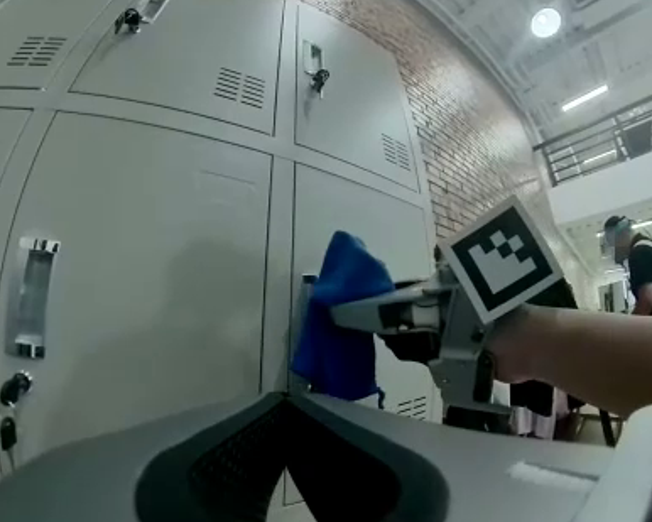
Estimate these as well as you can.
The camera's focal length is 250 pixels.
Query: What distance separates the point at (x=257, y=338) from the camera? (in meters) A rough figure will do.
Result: 0.24 m.
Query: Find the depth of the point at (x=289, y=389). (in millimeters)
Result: 251 mm.
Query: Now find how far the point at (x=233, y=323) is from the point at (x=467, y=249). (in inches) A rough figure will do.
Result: 8 in.
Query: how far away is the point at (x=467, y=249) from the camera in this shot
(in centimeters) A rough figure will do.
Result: 16 cm.
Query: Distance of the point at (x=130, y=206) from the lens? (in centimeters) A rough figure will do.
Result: 20 cm.
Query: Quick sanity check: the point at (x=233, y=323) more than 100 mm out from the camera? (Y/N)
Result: Y.
